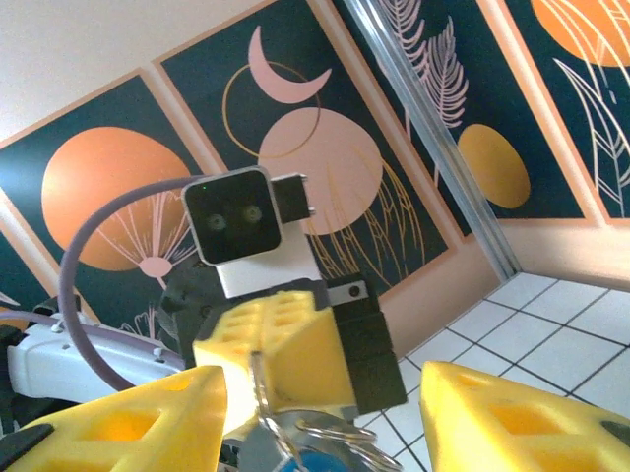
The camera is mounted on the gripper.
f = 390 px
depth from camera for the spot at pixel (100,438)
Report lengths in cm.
6.7 cm
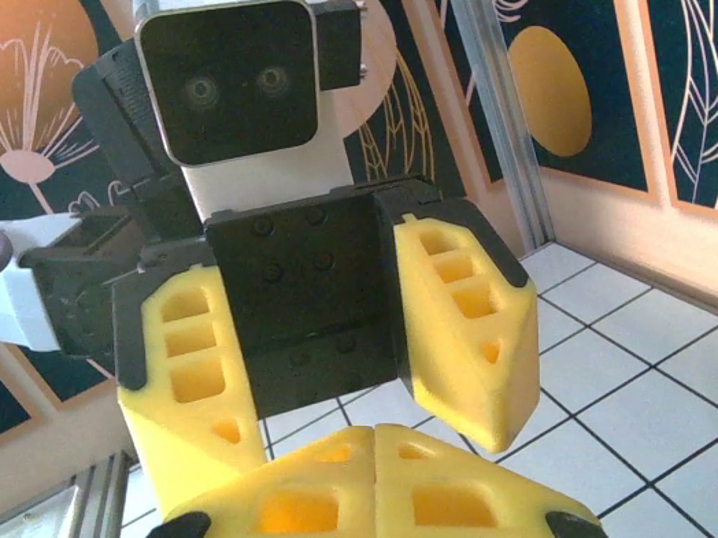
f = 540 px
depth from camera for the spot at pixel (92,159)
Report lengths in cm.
66.9 cm
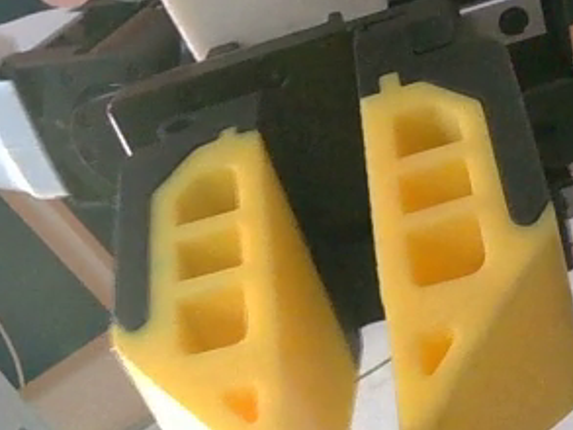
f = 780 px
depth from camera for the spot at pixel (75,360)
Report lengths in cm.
86.3 cm
